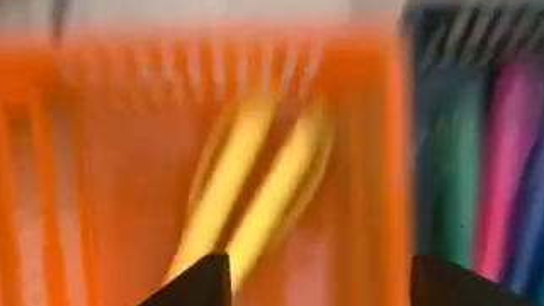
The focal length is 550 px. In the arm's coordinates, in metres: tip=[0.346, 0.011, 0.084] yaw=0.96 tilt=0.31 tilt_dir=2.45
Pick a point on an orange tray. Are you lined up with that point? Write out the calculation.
Orange tray: pixel (186, 215)
Where the gripper would land: (296, 226)
Gap right in the picture: about -0.040 m
Gap up in the picture: about 0.005 m
Picture right, in the arm's axes = (cos(yaw), sin(yaw)) = (cos(0.96), sin(0.96)) = (0.574, 0.819)
Picture up, in the arm's axes = (-sin(yaw), cos(yaw)) = (-0.819, 0.574)
Move = gap right * picture right + gap up * picture up = -0.040 * (0.574, 0.819) + 0.005 * (-0.819, 0.574) = (-0.027, -0.030) m
Goal = tip + move = (0.346, 0.011) + (-0.027, -0.030) = (0.319, -0.019) m
Distance to move = sqrt((-0.027)^2 + (-0.030)^2) = 0.040 m
Lined up (within 0.02 m)? 0.040 >= 0.02, so no
